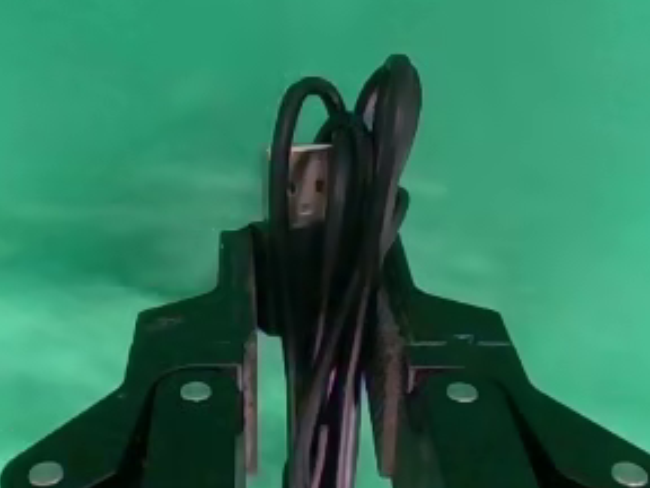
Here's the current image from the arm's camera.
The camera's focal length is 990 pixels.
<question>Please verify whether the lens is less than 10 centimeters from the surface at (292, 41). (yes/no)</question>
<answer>No</answer>
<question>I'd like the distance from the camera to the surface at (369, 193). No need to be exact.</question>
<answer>The estimated depth of the surface at (369, 193) from the camera is 14 centimeters.</answer>
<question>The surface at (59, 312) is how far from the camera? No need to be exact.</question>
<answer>Judging by eye, the surface at (59, 312) is 18 centimeters from the camera.</answer>
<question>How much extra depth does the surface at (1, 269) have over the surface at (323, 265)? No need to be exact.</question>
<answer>The range offset of the surface at (1, 269) beyond the surface at (323, 265) is 3 centimeters.</answer>
